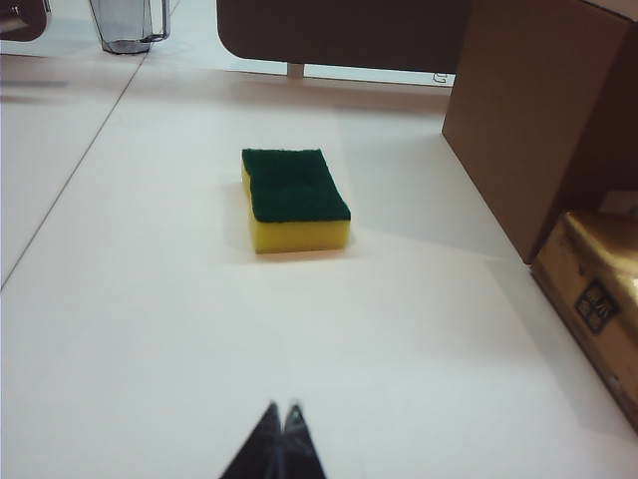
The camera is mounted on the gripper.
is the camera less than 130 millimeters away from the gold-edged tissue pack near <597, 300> nope
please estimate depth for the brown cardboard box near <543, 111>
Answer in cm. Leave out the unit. 32.6
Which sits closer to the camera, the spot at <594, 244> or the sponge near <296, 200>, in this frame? spot at <594, 244>
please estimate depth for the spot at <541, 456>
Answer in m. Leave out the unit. 0.225
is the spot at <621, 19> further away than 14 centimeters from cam yep
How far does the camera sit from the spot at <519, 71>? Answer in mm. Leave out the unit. 359
